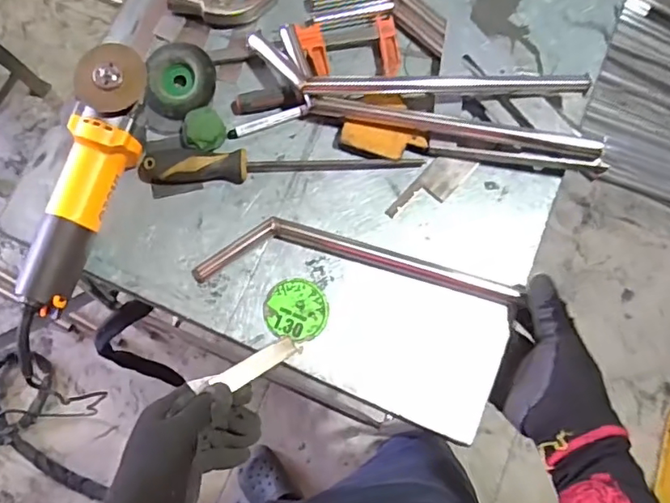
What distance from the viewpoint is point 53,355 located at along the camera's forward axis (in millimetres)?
1368

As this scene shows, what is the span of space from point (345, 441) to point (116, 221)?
98.9 cm

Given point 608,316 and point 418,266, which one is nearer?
point 418,266

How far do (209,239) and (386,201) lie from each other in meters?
0.20

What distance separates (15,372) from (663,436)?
1.65 meters

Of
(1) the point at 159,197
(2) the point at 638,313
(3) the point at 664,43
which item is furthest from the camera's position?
(3) the point at 664,43

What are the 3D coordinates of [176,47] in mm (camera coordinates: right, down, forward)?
(-179, -229, 610)

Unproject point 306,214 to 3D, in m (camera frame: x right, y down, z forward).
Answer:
(-0.034, -0.041, 0.610)

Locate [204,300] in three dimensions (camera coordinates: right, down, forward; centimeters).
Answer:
(-14.0, 5.3, 57.3)

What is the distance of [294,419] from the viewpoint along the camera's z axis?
4.600 ft

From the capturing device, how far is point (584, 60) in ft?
2.28

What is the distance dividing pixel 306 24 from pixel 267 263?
29.1 cm

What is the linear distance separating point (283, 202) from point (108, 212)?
0.652ft

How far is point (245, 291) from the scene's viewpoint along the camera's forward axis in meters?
0.58

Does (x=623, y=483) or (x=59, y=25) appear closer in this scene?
(x=623, y=483)

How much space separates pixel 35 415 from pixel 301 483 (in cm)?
70.3

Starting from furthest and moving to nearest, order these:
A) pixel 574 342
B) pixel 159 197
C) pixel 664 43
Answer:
pixel 664 43 → pixel 159 197 → pixel 574 342

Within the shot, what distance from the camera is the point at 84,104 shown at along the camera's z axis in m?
0.54

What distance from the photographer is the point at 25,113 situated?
1543mm

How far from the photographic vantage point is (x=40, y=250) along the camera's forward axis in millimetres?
514

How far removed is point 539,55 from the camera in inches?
27.46

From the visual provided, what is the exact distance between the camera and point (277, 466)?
1.32 metres
